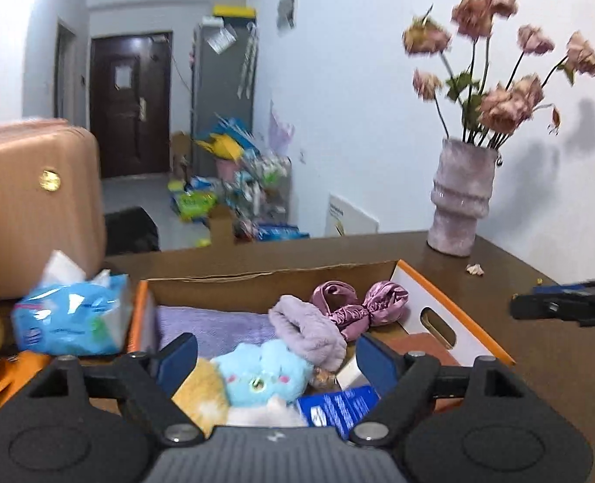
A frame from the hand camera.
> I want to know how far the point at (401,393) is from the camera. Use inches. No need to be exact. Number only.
3
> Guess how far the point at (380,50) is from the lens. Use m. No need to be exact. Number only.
1.09
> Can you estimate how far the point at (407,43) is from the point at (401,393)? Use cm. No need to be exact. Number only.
43
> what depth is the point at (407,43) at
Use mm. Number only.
354
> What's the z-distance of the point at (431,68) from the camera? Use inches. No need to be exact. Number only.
35
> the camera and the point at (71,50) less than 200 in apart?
Yes.
